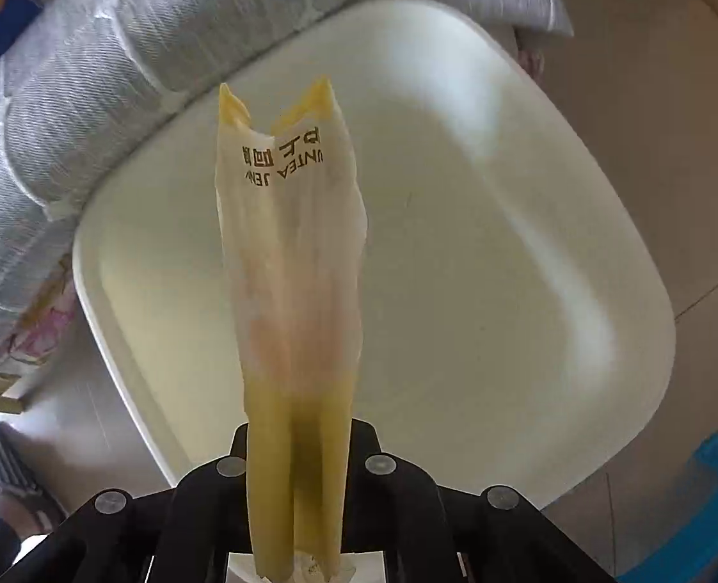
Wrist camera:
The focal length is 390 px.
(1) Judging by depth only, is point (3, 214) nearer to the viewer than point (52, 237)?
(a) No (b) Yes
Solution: b
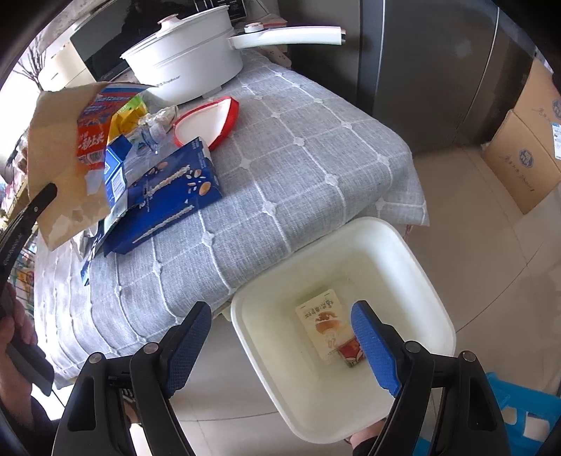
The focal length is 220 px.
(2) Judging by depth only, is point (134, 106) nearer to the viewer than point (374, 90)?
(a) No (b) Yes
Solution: b
